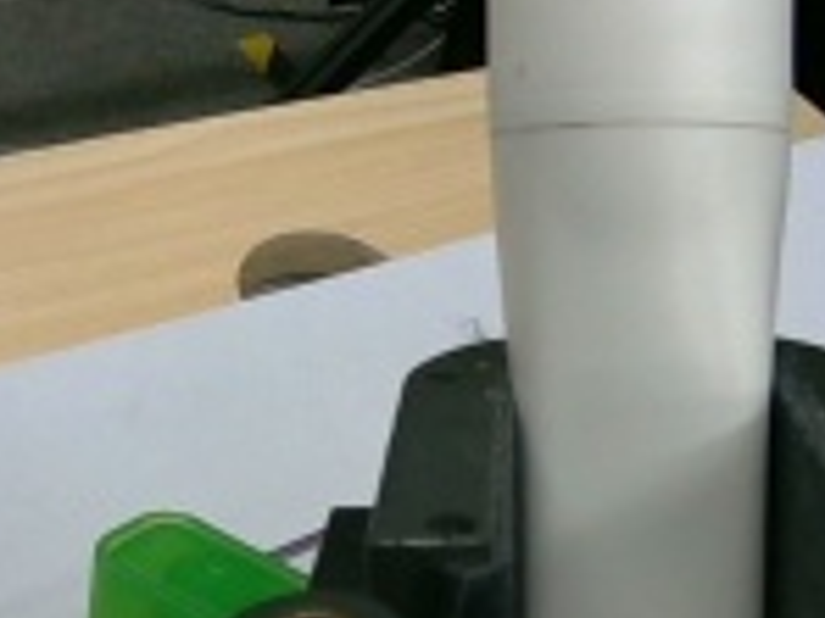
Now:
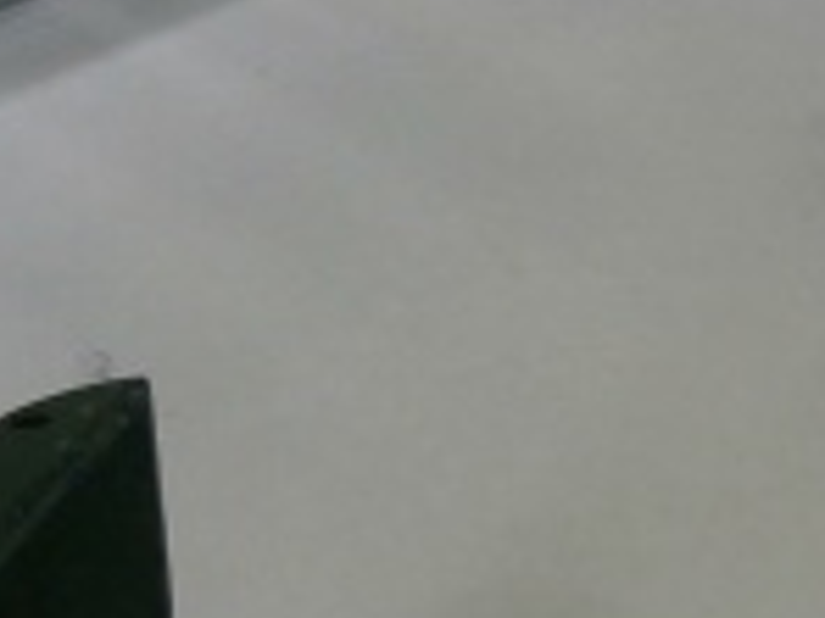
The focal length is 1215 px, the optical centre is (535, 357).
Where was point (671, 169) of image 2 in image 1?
out of view
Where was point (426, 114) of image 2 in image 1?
out of view
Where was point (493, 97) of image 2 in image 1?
out of view
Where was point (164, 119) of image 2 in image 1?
out of view
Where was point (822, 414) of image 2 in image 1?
out of view
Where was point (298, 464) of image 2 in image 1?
out of view
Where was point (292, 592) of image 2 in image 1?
out of view
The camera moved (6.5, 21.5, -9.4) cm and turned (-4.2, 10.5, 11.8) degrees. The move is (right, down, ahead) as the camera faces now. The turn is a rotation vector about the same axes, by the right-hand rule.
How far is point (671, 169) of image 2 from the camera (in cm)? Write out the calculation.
Match in image 1: out of view, so can't triangulate
Estimated depth ~ 28.1 cm
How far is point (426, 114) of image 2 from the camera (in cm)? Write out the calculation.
Match in image 1: out of view, so can't triangulate
Estimated depth ~ 27.3 cm
